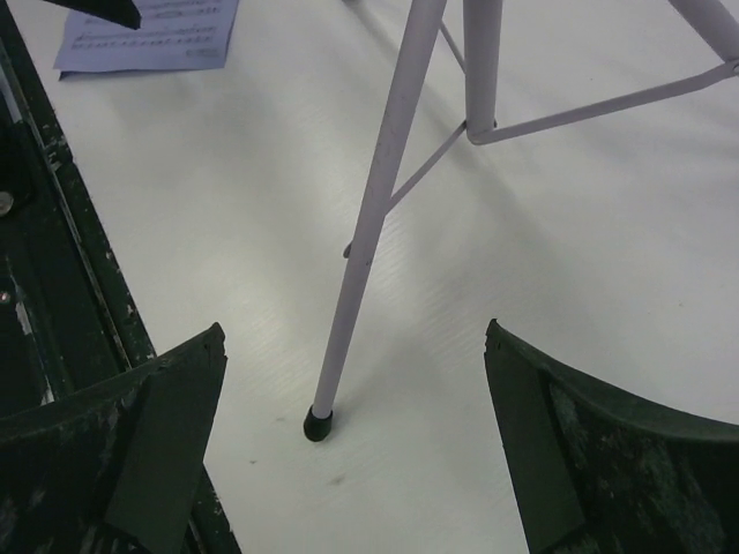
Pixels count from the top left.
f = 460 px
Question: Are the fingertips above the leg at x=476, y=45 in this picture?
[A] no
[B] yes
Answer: A

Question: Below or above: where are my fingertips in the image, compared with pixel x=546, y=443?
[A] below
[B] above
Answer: B

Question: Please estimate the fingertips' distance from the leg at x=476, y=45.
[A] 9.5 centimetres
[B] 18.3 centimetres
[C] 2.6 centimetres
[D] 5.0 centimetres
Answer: B

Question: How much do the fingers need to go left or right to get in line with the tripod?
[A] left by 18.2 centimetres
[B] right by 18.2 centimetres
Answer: B

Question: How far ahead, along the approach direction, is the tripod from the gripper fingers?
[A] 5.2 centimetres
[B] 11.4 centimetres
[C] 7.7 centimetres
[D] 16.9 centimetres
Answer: D

